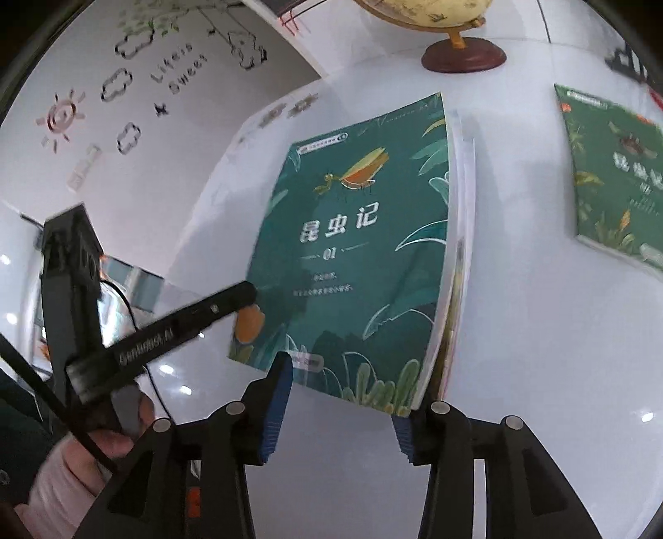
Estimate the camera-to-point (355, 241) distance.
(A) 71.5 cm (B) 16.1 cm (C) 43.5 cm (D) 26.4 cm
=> B
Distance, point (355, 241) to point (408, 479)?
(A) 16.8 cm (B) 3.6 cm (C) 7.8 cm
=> A
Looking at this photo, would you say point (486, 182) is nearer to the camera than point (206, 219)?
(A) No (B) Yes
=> B
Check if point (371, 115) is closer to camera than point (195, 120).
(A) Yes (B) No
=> A
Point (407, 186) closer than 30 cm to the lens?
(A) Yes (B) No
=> A
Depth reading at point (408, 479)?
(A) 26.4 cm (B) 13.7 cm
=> B
